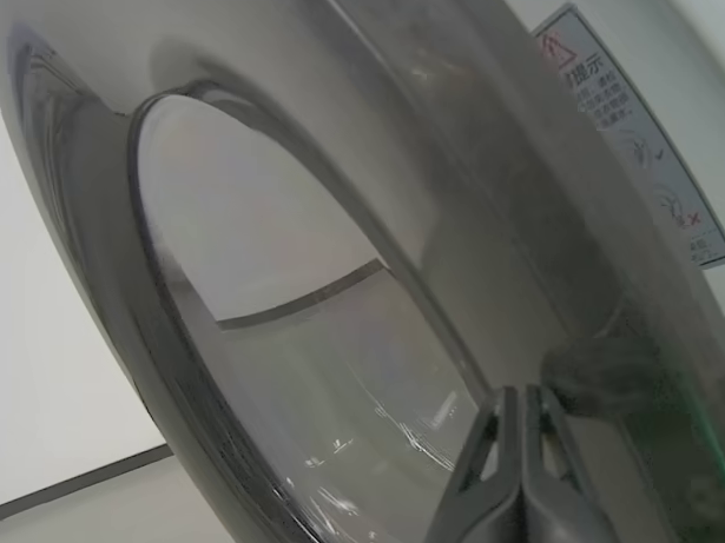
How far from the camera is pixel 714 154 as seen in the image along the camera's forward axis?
0.407ft

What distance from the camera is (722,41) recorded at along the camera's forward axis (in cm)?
10.7

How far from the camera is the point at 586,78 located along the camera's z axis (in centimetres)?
14.6

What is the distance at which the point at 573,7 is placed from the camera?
13.9cm

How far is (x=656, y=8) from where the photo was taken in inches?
4.66

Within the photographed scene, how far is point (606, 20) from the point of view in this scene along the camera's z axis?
0.433ft

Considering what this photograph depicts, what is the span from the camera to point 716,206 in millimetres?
130
